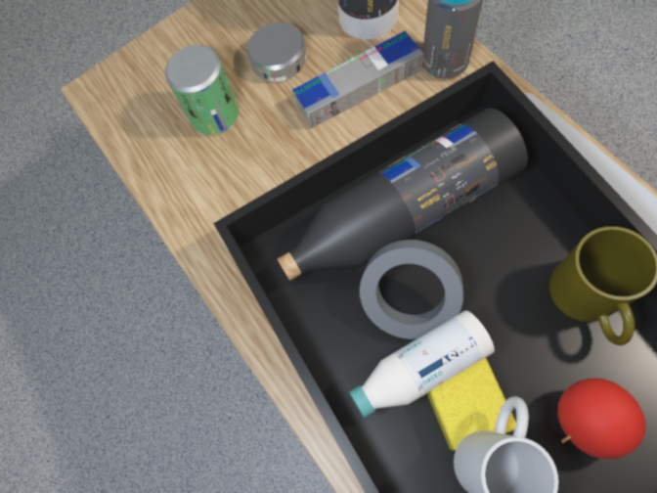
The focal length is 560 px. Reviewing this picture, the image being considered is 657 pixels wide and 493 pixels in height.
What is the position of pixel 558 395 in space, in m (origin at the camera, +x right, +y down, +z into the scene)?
(0.252, 0.164, 0.635)

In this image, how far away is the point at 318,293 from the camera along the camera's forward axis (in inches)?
27.49

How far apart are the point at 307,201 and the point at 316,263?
108 millimetres

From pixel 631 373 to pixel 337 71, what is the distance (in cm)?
51.1

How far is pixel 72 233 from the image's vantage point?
57.78 inches

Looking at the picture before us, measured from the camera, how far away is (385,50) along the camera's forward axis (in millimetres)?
776

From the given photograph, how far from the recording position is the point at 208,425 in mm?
1263

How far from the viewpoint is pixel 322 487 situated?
119.9 centimetres

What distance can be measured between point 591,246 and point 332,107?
14.33 inches

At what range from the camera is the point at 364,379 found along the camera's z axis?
0.657m

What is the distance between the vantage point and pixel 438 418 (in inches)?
24.36

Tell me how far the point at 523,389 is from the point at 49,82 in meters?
1.617

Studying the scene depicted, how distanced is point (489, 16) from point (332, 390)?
4.303 feet

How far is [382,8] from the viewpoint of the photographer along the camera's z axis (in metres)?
0.782

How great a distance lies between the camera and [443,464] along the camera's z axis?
24.37 inches

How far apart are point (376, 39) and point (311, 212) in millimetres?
291

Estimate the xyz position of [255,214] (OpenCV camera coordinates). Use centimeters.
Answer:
(-8.9, -3.9, 68.0)

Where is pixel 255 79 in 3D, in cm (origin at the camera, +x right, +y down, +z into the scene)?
(-10.9, -24.7, 82.5)
